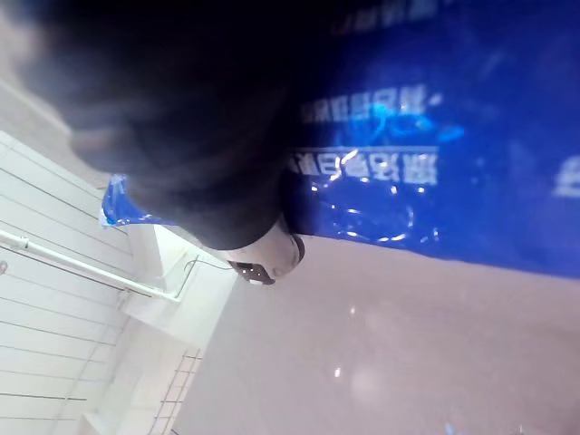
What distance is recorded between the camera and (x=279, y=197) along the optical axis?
0.240ft

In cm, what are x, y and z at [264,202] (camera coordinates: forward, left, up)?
(6.8, 0.5, 0.6)

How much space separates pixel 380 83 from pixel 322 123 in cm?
1.4

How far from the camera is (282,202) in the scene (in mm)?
76

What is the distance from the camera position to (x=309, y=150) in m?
0.064

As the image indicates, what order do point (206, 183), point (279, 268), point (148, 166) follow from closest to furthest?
point (148, 166), point (206, 183), point (279, 268)

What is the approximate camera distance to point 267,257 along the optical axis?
0.291ft

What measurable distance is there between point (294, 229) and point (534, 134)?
0.056 metres

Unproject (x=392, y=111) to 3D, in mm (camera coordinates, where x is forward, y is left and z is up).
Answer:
(52, -21, 22)

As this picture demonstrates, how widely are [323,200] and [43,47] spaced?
0.191 feet

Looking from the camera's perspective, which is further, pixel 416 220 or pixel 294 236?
pixel 294 236

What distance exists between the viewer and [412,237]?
0.065 meters

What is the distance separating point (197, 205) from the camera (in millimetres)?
62

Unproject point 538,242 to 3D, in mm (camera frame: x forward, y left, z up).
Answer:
(52, -49, -3)

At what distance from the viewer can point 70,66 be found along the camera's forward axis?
4.0 centimetres

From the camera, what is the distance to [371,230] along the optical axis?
0.069 meters

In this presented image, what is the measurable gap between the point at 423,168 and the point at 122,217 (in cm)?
14.2

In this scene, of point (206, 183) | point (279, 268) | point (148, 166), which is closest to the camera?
point (148, 166)

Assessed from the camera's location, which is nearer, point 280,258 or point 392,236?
point 392,236

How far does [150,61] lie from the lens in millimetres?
41

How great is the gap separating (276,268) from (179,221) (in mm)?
40

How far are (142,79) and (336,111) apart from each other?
36 millimetres
